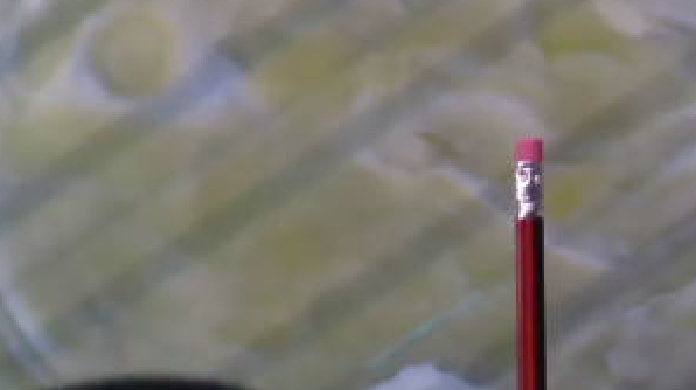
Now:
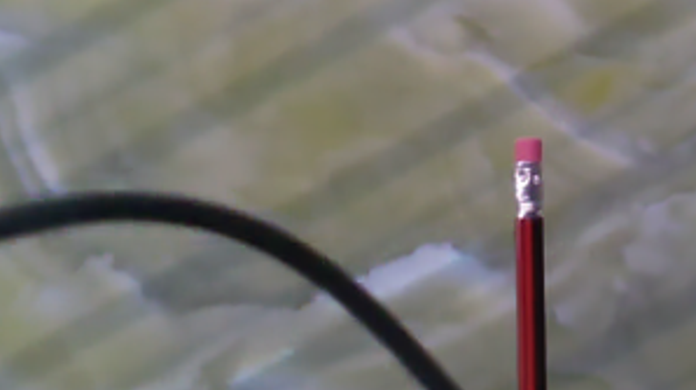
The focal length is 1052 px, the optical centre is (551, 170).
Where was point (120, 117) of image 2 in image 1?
[94, 262]
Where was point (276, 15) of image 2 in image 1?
[242, 147]
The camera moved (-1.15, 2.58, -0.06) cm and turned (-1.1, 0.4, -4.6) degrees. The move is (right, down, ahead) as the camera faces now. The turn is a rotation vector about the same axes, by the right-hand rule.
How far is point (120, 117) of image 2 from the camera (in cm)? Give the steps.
Same point in image 1: (94, 262)
Lens distortion: small
Without the rotation = (94, 262) rotated by (1.1, -0.4, 4.6) degrees = (81, 205)
Parallax in y = 205 - 117 = 88 px
Pixels from centre = 205 - 170 = 35 px
Depth = (focal length * move down - pixels from centre * move ahead) / parallax = (1052 * 2.58 - 35 * (-0.06)) / 88 = (2714.16 - (-2.1)) / 88 = 2716.26 / 88 = 30.9 cm
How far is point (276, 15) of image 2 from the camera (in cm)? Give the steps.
Same point in image 1: (242, 147)
Lens distortion: small
Without the rotation = (242, 147) rotated by (1.1, -0.4, 4.6) degrees = (237, 102)
Parallax in y = 102 - 15 = 87 px
Pixels from centre = 102 - 170 = -68 px
Depth = (focal length * move down - pixels from centre * move ahead) / parallax = (1052 * 2.58 - (-68) * (-0.06)) / 87 = (2714.16 - 4.08) / 87 = 2710.08 / 87 = 31.2 cm
